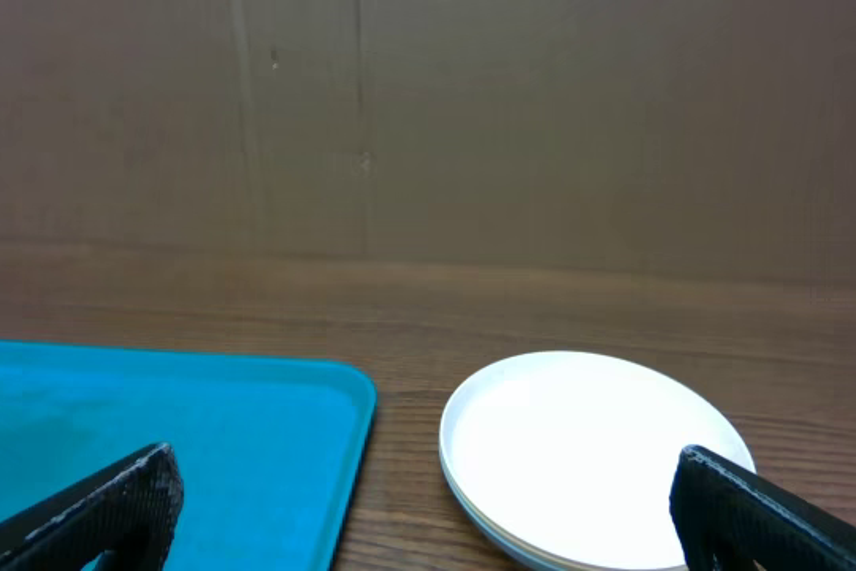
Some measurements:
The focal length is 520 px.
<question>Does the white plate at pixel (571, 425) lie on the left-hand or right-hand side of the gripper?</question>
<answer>I'd say right.</answer>
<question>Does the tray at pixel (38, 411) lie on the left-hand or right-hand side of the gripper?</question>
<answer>I'd say left.</answer>
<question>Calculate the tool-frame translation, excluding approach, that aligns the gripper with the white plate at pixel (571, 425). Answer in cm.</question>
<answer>Move 10.3 cm right and 17.0 cm down.</answer>
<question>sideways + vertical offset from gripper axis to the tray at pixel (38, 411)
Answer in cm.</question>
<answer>Go 28.9 cm left and 17.3 cm down.</answer>
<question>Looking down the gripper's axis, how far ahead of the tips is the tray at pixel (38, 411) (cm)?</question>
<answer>23.2 cm in the pointing direction.</answer>
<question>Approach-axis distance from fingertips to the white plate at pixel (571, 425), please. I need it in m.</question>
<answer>Close to 0.216 m.</answer>
